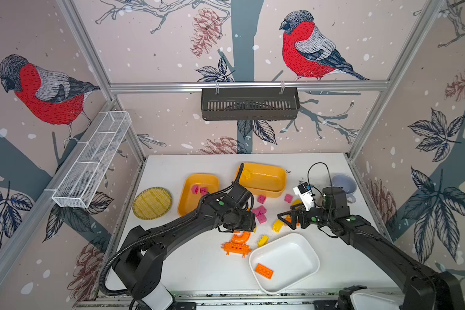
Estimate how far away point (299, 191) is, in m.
0.761
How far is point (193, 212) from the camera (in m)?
0.561
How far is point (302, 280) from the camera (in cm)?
76.4
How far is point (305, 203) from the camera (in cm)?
74.9
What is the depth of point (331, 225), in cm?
64.7
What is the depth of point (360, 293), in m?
0.626
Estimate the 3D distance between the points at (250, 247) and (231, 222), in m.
0.261
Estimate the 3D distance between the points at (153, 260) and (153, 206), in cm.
65.2
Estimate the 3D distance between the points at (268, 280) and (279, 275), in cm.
4.7
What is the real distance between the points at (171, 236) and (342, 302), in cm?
55.3
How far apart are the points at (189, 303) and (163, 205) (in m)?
0.439
